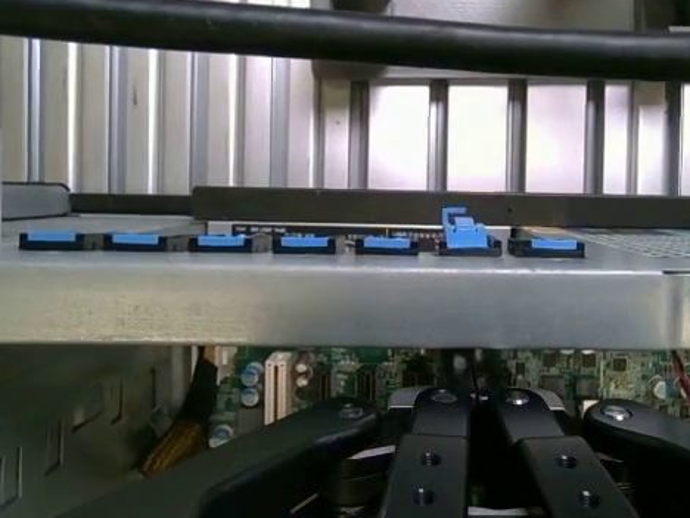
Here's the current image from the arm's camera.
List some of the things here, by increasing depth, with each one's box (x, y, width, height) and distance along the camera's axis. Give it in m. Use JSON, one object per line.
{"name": "blue plastic clip", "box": [112, 233, 49, 13], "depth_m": 0.137}
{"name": "blue plastic clip", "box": [198, 235, 48, 13], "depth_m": 0.139}
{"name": "blue plastic clip", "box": [531, 238, 47, 13], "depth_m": 0.142}
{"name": "blue plastic clip", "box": [363, 236, 48, 15], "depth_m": 0.142}
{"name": "blue plastic clip", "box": [442, 207, 47, 42], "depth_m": 0.151}

